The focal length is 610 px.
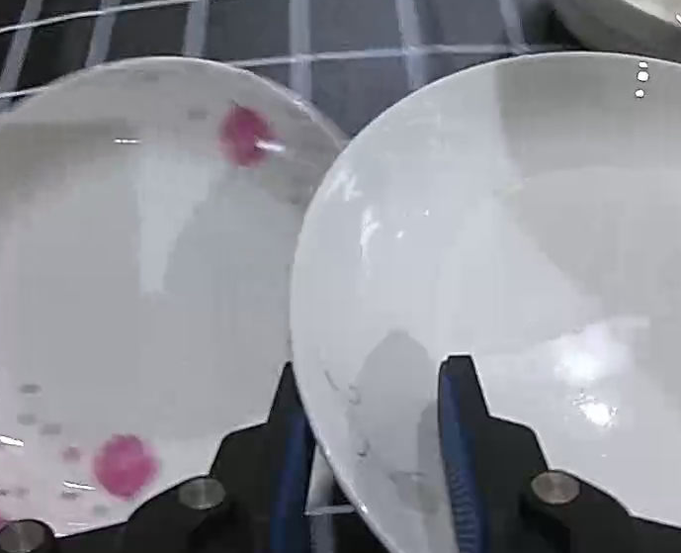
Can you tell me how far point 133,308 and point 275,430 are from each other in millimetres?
136

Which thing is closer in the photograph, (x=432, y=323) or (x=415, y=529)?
(x=415, y=529)

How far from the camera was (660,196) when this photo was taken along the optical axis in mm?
148

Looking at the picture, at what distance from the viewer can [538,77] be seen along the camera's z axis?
0.146m

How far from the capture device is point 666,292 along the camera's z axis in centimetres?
14.2

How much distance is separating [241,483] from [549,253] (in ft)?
0.307

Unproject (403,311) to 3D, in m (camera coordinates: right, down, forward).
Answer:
(0.013, 0.007, 0.127)

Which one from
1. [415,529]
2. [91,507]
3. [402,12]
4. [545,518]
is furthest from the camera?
[402,12]

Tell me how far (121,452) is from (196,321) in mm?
56

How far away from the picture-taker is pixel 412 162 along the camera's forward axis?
136mm

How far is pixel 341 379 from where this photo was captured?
0.112 meters

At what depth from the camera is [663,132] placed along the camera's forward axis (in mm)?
148

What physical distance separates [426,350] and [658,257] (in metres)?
0.071

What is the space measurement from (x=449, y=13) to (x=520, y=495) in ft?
0.801

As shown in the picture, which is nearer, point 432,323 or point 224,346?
point 432,323

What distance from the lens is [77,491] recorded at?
19.4cm

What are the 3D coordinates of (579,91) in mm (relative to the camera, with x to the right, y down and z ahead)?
(64, -48, 146)

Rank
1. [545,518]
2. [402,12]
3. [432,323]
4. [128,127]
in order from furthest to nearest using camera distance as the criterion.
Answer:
[402,12] → [128,127] → [432,323] → [545,518]

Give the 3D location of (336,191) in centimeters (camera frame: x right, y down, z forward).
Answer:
(-0.1, -1.8, 12.4)

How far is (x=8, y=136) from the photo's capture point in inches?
8.07

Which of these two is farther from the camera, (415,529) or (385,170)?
(385,170)

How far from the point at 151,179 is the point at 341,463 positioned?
159mm

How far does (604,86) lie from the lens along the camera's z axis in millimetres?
146
